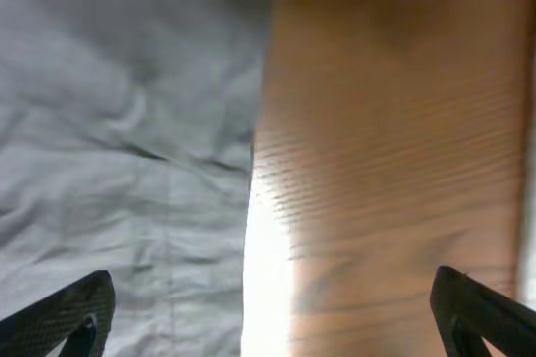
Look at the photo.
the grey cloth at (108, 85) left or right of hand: left
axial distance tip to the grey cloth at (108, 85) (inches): 4
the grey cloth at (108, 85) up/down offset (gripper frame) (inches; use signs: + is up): 2
